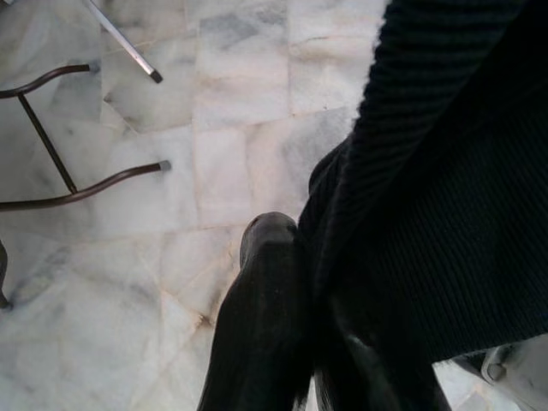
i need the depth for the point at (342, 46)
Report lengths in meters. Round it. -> About 0.83 meters from the camera.
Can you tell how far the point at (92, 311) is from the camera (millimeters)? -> I'd estimate 851 millimeters.
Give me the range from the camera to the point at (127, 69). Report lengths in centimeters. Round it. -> Around 100 centimeters.
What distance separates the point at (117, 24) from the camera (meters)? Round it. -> 1.05 meters from the camera.
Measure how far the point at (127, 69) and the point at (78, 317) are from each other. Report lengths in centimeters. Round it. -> Roughly 69 centimeters.
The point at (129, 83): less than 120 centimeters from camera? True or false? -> true
